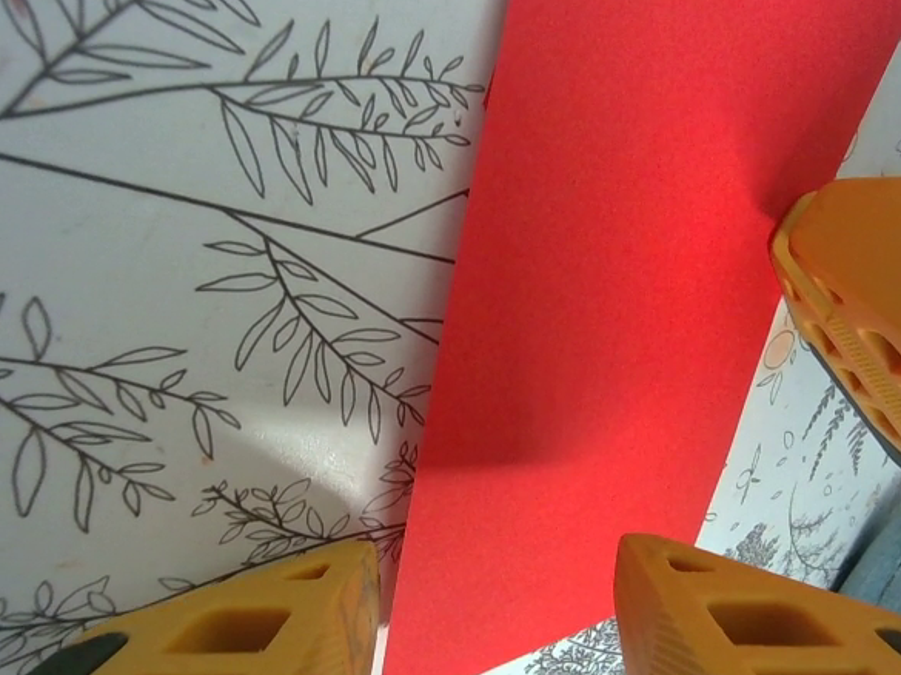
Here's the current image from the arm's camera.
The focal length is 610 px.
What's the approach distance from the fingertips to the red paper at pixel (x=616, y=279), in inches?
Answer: The red paper at pixel (x=616, y=279): 1.2 inches.
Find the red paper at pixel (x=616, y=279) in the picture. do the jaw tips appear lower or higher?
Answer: The jaw tips are lower in the picture.
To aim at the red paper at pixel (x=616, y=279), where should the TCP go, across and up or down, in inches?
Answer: 0.8 inches right and 1.4 inches up, roughly.
